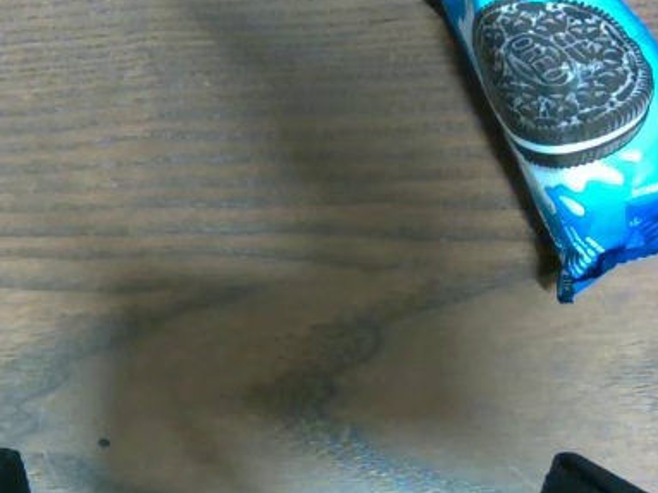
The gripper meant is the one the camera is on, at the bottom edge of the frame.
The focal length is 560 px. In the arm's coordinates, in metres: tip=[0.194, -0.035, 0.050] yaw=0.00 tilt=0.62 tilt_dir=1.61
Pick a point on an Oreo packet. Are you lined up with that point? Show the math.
Oreo packet: at (584, 114)
Where the gripper would land if lowered straight down: (284, 440)
Error right in the image: about 0.070 m
Error up in the image: about 0.078 m
Image right, in the arm's axes = (cos(yaw), sin(yaw)) = (cos(0.00), sin(0.00)) = (1.000, 0.000)
Image up, in the arm's axes = (-sin(yaw), cos(yaw)) = (0.000, 1.000)
Move = error right * image right + error up * image up = 0.070 * (1.000, 0.000) + 0.078 * (0.000, 1.000) = (0.070, 0.078) m
New position = tip + move = (0.194, -0.035) + (0.070, 0.078) = (0.264, 0.043) m
Distance to move = sqrt(0.070^2 + 0.078^2) = 0.105 m
Lined up (within 0.02 m)? 0.105 >= 0.02, so no
